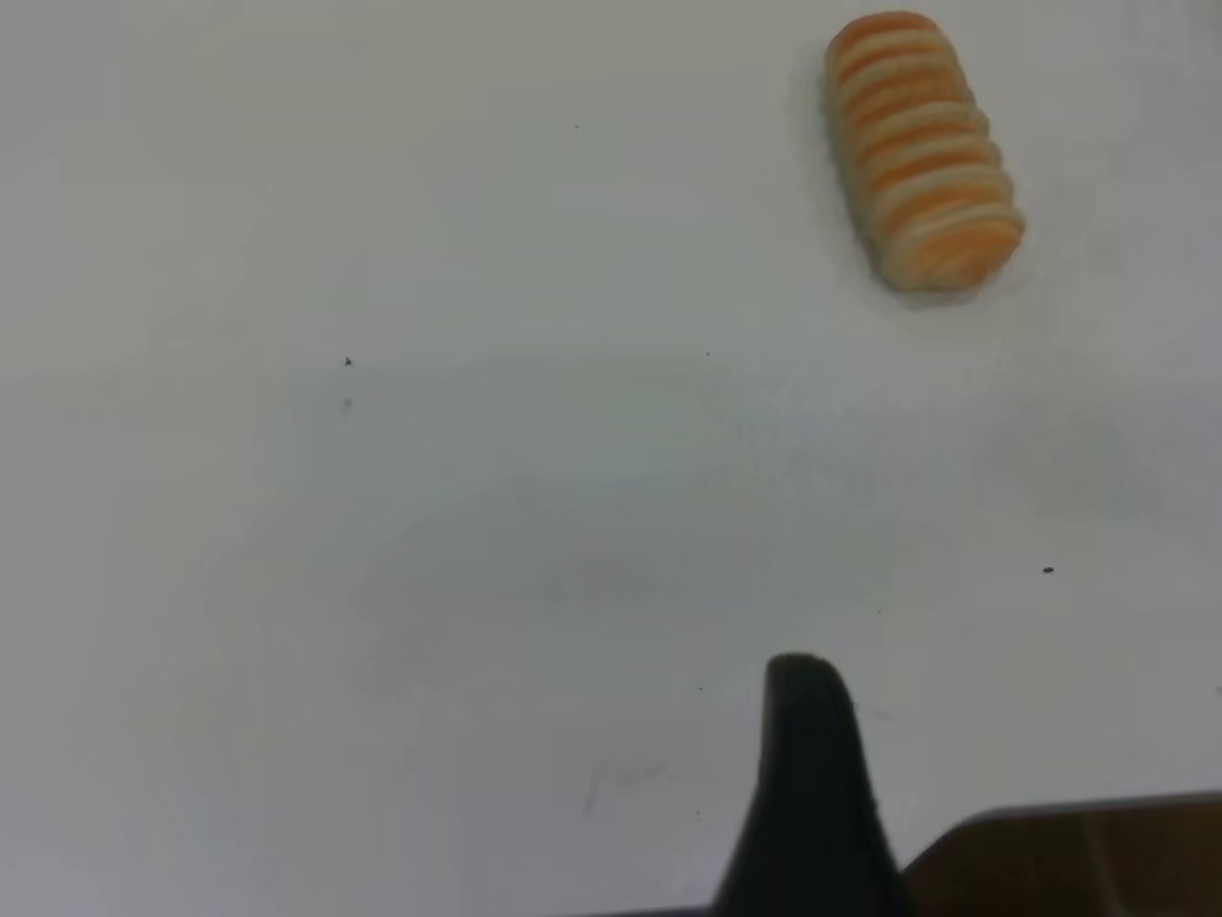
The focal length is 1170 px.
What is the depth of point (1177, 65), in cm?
58.3
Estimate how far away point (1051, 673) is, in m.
0.439
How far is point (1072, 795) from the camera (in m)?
0.418
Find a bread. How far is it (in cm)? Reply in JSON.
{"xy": [923, 148], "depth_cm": 50.5}
